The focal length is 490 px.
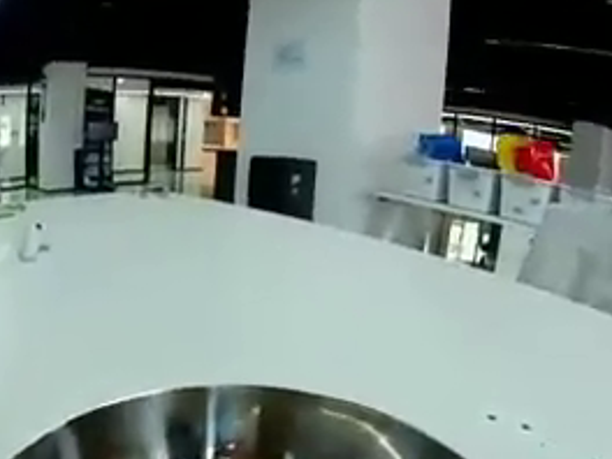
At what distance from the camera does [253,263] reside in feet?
2.84

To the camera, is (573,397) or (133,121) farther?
(133,121)

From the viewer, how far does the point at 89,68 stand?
6037 millimetres

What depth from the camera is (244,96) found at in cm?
343.7

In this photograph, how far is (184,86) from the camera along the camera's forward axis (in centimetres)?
586.7

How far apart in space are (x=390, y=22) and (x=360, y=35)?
336 millimetres

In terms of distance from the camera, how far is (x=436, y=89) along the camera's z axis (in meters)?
3.33

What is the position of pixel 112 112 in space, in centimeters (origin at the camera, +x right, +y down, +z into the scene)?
(-240.8, -160.7, 584.3)

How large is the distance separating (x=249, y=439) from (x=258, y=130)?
324.4 cm

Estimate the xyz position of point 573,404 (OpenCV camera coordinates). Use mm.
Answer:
(289, 167, 438)

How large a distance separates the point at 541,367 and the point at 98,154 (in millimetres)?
6271

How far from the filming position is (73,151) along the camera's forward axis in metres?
5.93

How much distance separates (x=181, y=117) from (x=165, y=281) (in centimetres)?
550.9

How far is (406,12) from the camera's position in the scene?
9.887 feet

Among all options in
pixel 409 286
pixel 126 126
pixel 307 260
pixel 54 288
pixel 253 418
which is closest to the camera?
pixel 253 418

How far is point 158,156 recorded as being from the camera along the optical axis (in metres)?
5.80

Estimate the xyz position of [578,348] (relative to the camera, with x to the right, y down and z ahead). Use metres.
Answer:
(0.393, 0.148, 0.608)

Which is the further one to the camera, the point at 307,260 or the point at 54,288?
the point at 307,260

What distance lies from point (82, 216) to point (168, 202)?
1.253 feet

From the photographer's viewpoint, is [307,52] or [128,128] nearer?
[307,52]

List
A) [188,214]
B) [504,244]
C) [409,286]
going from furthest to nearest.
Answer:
1. [504,244]
2. [188,214]
3. [409,286]

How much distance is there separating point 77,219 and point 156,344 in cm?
85.7

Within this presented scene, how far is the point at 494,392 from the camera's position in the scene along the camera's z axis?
17.58 inches
